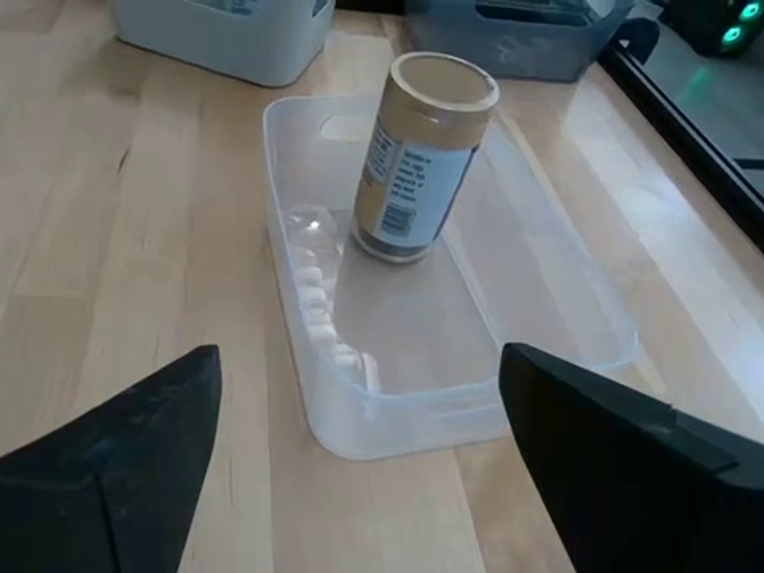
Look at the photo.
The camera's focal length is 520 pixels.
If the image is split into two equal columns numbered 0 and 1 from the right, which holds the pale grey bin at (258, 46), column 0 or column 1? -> column 1
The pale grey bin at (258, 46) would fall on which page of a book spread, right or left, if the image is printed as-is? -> left
